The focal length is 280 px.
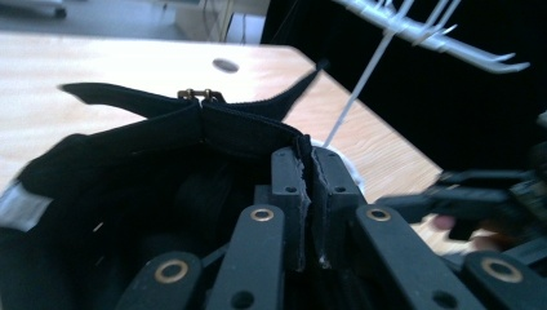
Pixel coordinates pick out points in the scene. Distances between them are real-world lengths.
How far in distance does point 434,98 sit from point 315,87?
0.77 meters

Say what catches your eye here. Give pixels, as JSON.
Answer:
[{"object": "small brass buckle", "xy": [199, 94]}]

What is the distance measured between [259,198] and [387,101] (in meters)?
1.25

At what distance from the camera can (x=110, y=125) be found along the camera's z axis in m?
0.31

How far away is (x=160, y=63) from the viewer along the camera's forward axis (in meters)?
0.45

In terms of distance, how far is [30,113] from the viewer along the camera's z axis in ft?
0.95

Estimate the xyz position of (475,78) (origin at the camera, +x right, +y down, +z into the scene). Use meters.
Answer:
(0.739, -0.277, 1.007)

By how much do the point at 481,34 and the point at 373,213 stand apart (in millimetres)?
1224

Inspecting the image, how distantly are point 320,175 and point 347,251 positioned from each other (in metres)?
0.02

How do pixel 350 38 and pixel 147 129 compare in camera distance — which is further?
pixel 350 38

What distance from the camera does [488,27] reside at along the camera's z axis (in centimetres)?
95.3

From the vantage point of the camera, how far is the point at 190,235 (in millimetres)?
167

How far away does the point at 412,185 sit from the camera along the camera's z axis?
0.43m

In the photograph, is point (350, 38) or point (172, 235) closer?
point (172, 235)

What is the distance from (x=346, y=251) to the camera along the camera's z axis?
3.14 inches

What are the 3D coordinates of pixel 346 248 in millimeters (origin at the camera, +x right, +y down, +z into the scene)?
(21, 27, 80)

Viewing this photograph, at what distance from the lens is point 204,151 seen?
13.7 centimetres

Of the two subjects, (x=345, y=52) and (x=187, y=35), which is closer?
(x=345, y=52)
